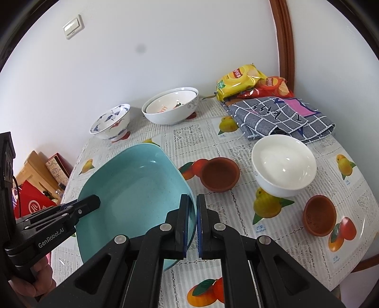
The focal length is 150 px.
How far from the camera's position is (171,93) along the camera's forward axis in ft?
1.673

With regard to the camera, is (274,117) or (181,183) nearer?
(181,183)

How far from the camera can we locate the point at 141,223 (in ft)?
0.454

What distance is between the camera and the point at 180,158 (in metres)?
0.343

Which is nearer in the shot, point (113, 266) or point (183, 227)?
point (113, 266)

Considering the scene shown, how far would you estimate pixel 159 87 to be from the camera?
1.683 feet

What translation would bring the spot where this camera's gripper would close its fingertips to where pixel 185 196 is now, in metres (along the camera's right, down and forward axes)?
(-0.006, -0.009, -0.017)

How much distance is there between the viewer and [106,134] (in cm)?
41.6

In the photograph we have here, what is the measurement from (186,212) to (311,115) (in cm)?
42.2

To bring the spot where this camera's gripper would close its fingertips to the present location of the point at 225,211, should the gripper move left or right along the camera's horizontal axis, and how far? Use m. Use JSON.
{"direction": "right", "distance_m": 0.056}

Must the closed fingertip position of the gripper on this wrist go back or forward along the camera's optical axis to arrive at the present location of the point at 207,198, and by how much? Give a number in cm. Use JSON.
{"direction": "forward", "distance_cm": 13.1}

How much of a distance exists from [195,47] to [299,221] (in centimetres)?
59.9

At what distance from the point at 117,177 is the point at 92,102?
0.536 metres

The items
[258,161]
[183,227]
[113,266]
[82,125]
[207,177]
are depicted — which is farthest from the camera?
[82,125]

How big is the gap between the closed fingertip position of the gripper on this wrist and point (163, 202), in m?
0.034

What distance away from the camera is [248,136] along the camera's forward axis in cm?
31.5

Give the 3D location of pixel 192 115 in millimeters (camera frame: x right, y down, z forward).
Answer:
(-2, -155, 472)

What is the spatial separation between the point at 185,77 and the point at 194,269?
587 mm

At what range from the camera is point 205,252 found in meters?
0.063

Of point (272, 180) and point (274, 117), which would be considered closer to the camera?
point (272, 180)

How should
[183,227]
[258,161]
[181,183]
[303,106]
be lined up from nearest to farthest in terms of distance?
[183,227] → [181,183] → [258,161] → [303,106]

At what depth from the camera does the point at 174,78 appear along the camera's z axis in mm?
497

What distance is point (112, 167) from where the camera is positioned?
0.166 m

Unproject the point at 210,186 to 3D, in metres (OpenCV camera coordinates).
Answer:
(0.030, 0.044, 0.246)

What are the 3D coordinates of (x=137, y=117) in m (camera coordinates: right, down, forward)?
(-0.235, -0.189, 0.569)

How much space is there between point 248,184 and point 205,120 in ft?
0.766

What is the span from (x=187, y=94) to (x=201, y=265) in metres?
0.501
